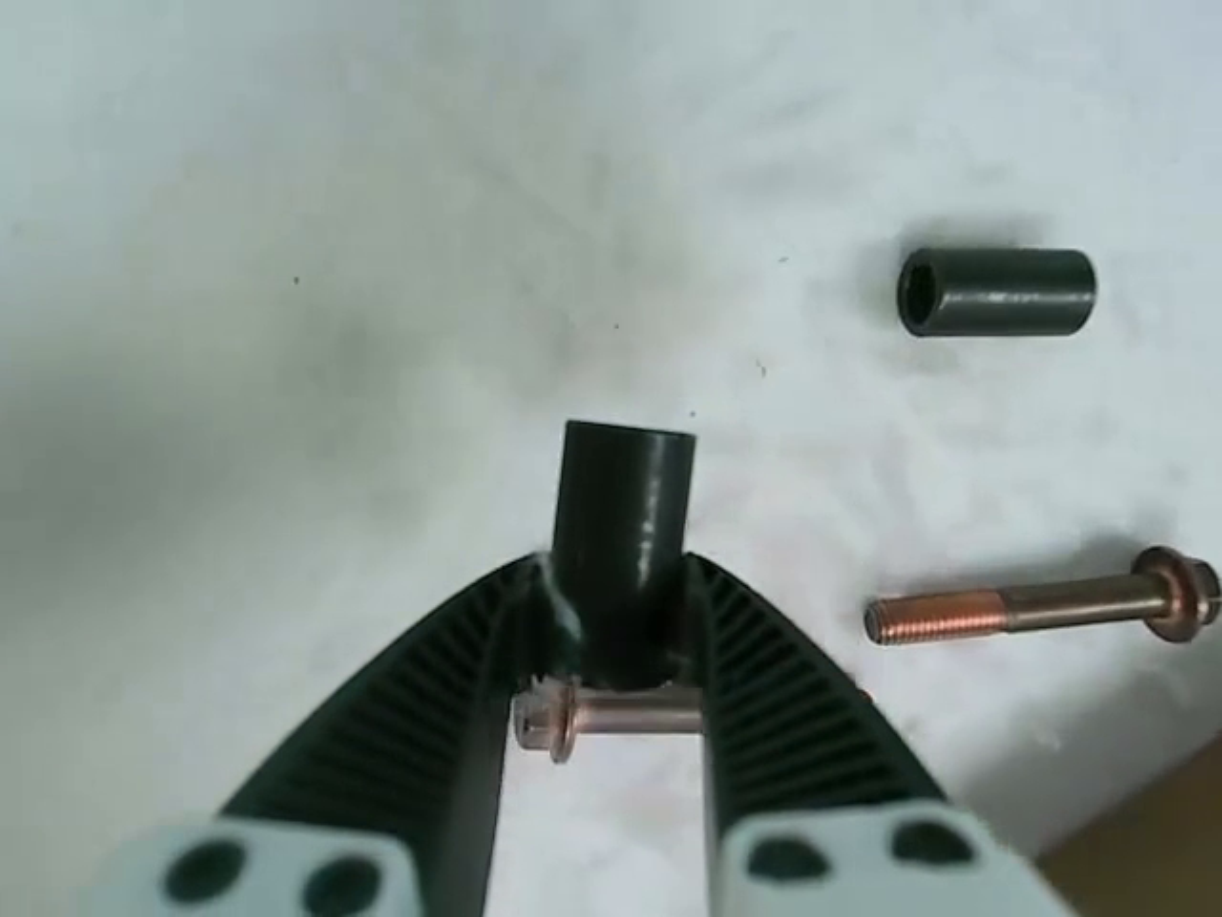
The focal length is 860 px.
- i wonder if the loose black sleeve at (995,289) is wider than 3.8 cm
Write 1 for yes and 0 for no.
- 0
- How far is the box at (1167,841) from me, looking through this camera?
- 18 cm
- Based on this photo, what's the distance between the box at (1167,841) and the loose copper bolt at (1041,606)?
- 6 cm
